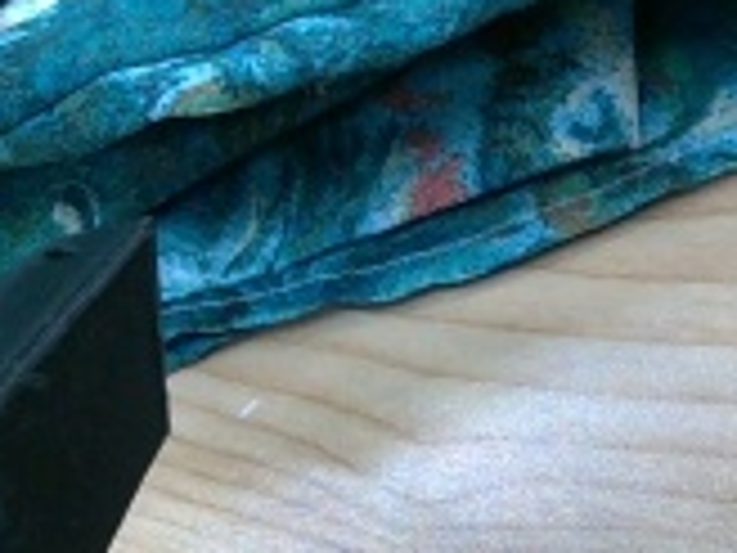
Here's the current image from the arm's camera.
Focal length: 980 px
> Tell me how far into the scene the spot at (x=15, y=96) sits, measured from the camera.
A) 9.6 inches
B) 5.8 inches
B)
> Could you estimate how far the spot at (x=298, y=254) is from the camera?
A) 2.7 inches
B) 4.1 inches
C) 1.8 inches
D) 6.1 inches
D)
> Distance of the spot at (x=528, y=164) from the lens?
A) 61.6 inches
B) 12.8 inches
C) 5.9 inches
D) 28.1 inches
C)
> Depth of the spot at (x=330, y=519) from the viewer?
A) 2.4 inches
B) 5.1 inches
B)
